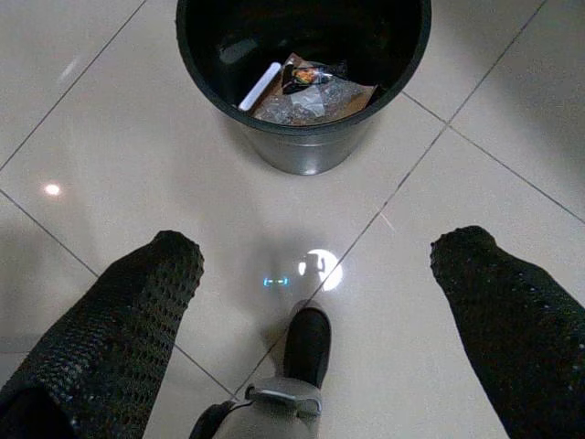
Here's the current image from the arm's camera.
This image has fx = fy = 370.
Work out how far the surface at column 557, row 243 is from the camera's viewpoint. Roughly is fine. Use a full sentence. The distance from the camera to the surface at column 557, row 243 is 58 centimetres.
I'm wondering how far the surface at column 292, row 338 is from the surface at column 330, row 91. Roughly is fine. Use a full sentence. The surface at column 330, row 91 and the surface at column 292, row 338 are 37 centimetres apart.
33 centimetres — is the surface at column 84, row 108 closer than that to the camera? No
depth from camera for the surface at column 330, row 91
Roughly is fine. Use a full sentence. Relative to the camera, the surface at column 330, row 91 sits at a depth of 54 centimetres.
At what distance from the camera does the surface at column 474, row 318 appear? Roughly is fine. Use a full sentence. Seen from the camera, the surface at column 474, row 318 lies at a depth of 8 centimetres.
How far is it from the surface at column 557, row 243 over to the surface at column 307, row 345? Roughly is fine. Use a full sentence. The distance separating the surface at column 557, row 243 and the surface at column 307, row 345 is roughly 43 centimetres.
